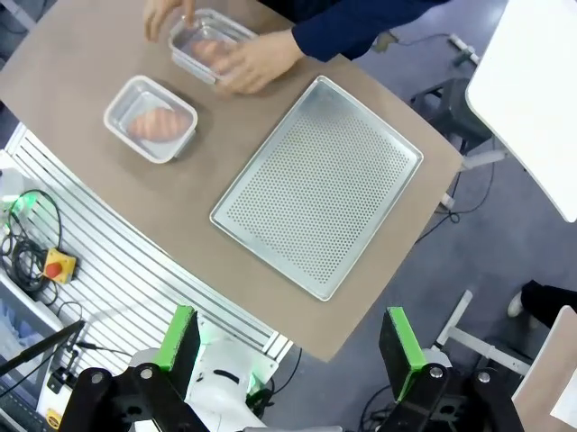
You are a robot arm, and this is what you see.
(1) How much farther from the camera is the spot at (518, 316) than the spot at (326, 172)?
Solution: 1.1 m
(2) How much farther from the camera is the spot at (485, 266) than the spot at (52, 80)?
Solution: 1.1 m
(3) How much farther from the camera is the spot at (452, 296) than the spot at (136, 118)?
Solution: 1.1 m
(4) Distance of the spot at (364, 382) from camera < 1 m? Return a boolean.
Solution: false
